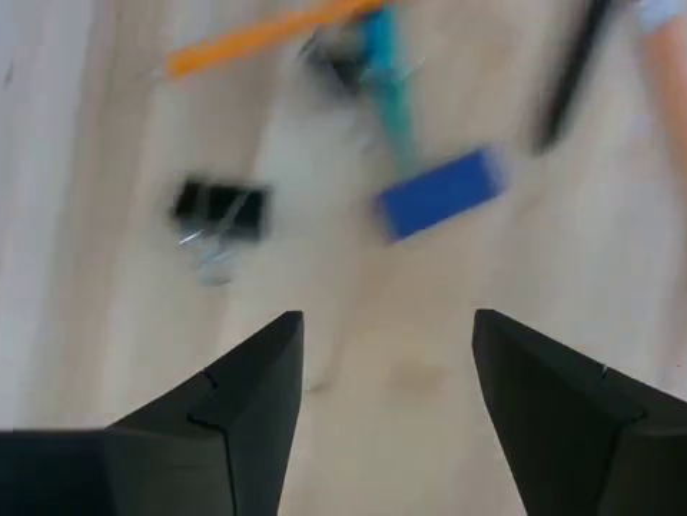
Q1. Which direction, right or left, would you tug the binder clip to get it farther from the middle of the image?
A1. left

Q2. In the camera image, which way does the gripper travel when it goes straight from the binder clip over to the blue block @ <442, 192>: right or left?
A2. right

